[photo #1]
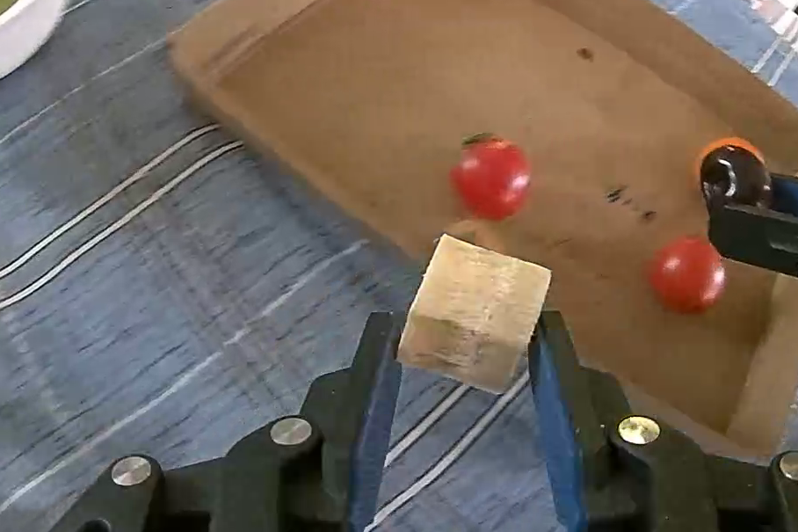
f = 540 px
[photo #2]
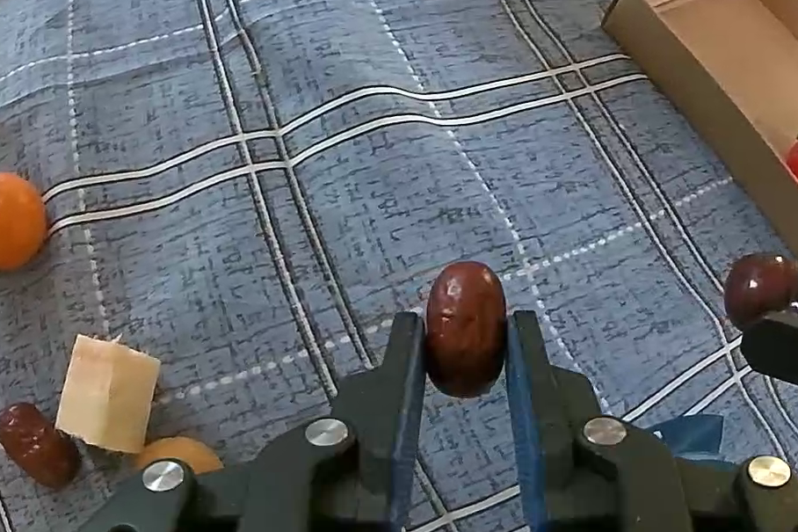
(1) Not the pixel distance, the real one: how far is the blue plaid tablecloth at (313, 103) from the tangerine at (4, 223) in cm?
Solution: 13.1 cm
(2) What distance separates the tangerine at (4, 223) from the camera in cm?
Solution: 13.6 cm
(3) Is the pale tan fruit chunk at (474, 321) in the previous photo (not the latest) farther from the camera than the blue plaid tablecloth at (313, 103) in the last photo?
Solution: No
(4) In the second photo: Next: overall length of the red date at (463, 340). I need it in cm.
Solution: 3.1 cm
